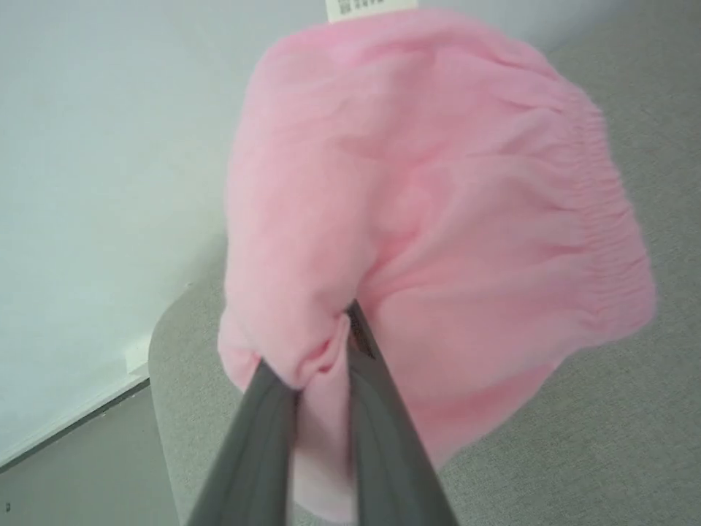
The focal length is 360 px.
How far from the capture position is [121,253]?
49.4 centimetres

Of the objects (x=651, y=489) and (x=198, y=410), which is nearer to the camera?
(x=651, y=489)

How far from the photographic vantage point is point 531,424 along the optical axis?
275 millimetres

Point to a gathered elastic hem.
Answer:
(607,205)

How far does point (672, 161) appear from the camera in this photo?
32.0 cm

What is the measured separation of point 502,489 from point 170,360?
14.05 inches

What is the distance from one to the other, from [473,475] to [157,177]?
0.459 metres

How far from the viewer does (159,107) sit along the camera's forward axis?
1.181 feet

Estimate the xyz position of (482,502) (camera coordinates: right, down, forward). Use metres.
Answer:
(0.098, 0.179, 0.269)

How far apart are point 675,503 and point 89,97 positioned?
1.909 ft

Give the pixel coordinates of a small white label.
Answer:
[369,6]

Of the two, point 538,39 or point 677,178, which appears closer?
point 677,178

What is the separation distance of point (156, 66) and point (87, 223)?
24.2 cm

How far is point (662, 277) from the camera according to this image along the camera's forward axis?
28.6 centimetres

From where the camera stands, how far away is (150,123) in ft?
1.217

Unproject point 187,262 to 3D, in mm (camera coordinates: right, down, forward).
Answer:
(-256, 0, 549)

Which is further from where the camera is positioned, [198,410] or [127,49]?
[198,410]

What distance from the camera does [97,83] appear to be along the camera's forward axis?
31.4 centimetres

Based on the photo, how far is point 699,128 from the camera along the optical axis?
1.070ft
